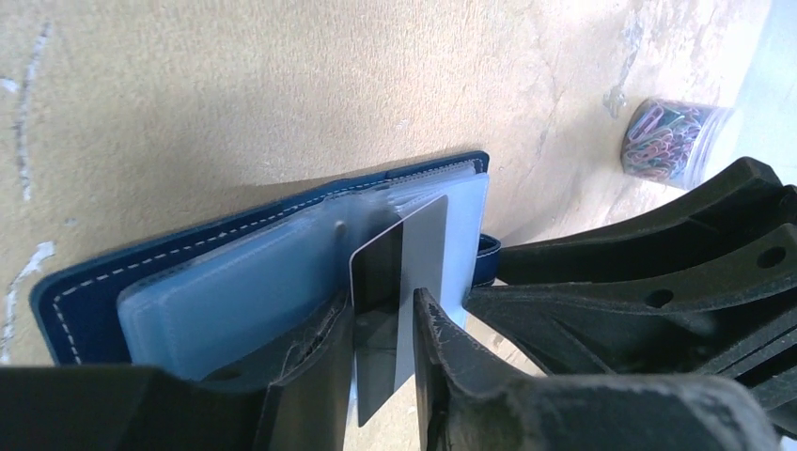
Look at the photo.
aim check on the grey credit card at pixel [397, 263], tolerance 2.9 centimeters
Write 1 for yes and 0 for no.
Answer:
1
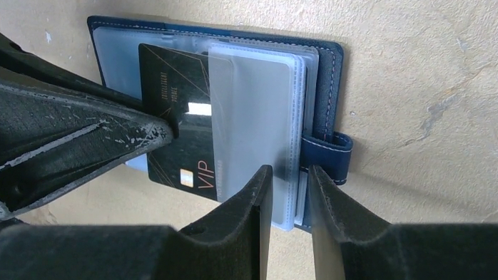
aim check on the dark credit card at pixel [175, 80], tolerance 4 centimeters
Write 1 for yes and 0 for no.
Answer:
0
